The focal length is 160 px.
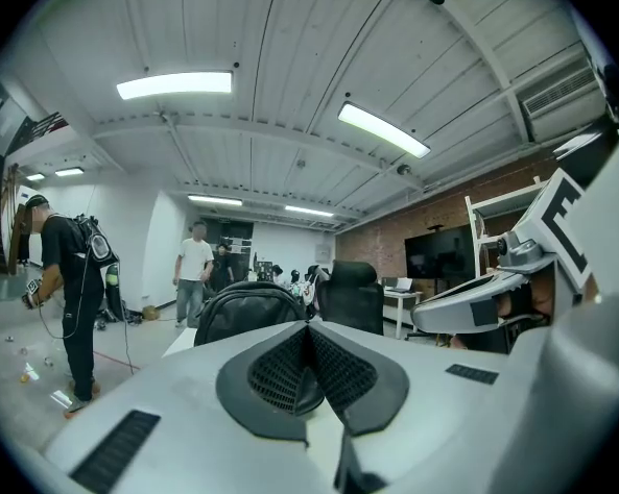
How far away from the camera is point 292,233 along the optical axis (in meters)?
5.00

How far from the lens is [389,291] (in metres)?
2.84

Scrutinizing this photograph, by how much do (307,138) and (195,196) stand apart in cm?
253.4

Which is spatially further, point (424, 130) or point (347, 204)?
point (347, 204)

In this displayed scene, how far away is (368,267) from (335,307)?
36.5 centimetres

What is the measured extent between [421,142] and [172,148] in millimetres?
3565

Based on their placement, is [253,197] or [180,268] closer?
[180,268]

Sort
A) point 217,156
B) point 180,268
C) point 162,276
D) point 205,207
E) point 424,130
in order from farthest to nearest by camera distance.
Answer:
1. point 205,207
2. point 162,276
3. point 217,156
4. point 180,268
5. point 424,130

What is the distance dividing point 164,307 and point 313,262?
4.24m

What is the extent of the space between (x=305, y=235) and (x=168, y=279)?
3989 millimetres

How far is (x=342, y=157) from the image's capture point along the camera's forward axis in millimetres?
2045

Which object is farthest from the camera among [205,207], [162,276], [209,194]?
[205,207]

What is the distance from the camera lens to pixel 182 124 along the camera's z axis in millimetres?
1290

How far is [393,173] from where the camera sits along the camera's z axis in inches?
90.81

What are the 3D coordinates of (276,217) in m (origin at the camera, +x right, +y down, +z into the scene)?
(-1.046, -0.937, 4.834)

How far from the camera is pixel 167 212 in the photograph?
257.5 centimetres

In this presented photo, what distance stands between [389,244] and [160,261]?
16.482ft

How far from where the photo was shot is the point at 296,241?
5.02 m

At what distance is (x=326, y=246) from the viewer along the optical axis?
5301mm

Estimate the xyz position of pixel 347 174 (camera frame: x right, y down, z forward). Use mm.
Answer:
(716, -1372, 2796)

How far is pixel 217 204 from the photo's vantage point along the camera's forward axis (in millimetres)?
3871

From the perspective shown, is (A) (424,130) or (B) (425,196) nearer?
(A) (424,130)

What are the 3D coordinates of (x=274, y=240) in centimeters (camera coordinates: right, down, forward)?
(-110.4, -21.1, 482.9)
